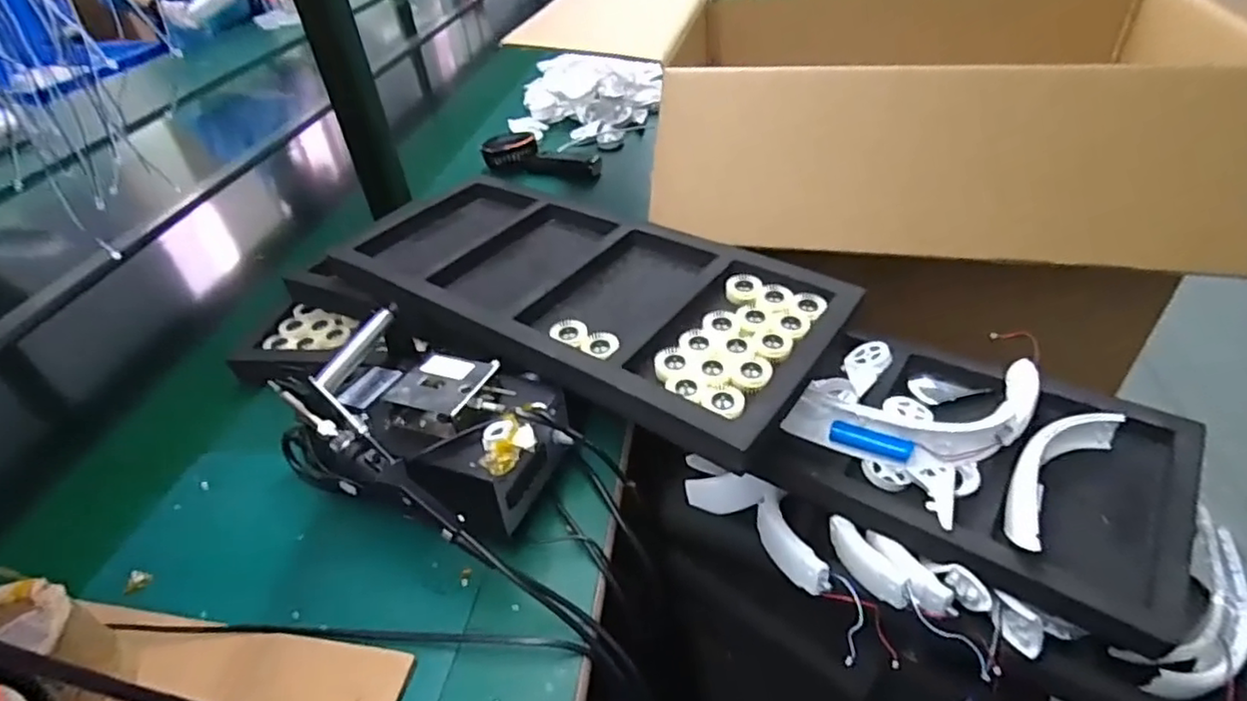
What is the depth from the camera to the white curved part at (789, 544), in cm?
54.9
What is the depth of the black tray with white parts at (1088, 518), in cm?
56.0
